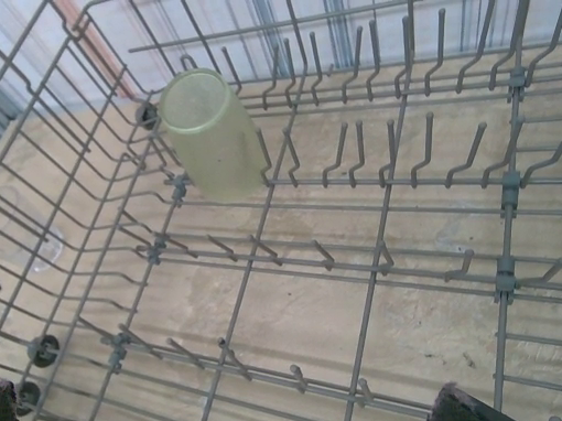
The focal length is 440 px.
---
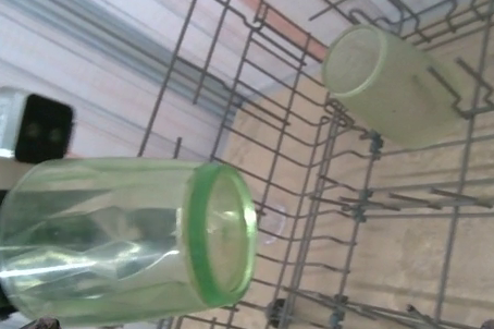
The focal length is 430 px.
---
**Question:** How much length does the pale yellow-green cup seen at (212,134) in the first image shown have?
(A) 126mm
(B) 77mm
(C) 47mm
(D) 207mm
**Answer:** A

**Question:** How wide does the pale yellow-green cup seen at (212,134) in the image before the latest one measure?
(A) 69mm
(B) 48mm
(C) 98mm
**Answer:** A

